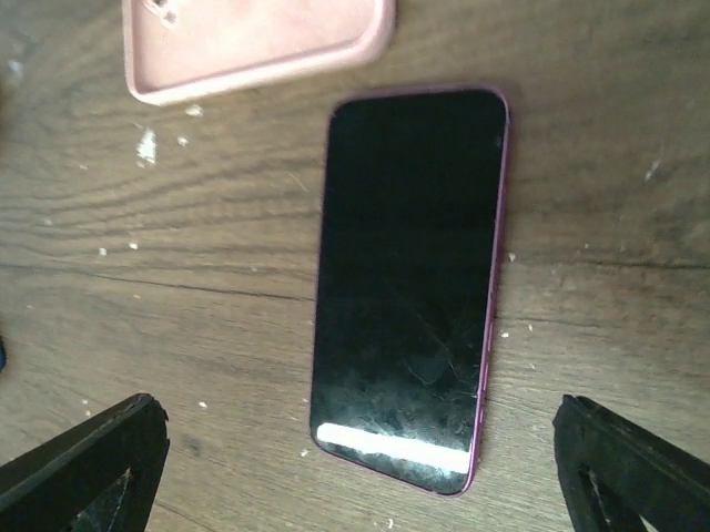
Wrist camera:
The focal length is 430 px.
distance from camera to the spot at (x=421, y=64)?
0.159 m
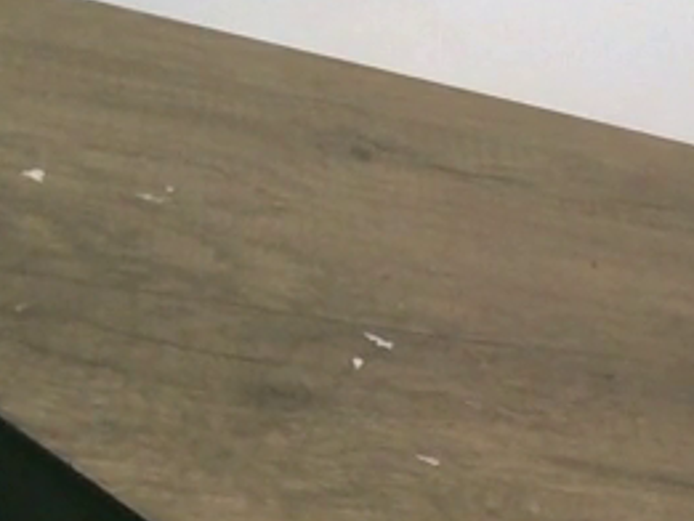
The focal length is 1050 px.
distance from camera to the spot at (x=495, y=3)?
0.651 m
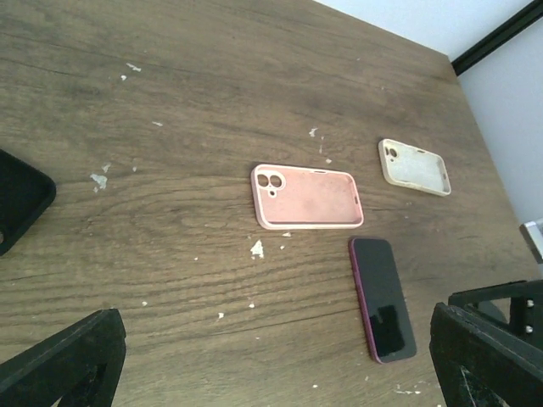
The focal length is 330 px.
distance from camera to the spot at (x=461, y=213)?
0.576 m
